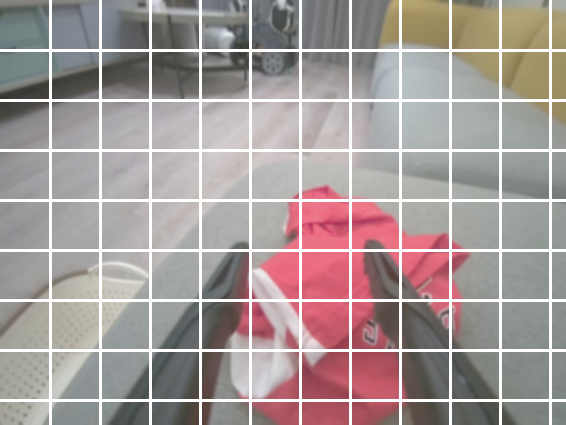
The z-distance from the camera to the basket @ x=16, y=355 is 455 millimetres.
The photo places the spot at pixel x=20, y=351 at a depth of 463 millimetres.
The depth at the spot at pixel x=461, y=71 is 1350 millimetres.
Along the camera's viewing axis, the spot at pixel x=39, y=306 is 499 millimetres out.
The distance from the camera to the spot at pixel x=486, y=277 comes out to 250 millimetres.
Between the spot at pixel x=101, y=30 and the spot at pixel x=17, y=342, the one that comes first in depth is the spot at pixel x=17, y=342.
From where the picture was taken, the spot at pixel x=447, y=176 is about 547 millimetres away.
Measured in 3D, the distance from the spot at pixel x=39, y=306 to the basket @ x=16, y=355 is 79 millimetres.
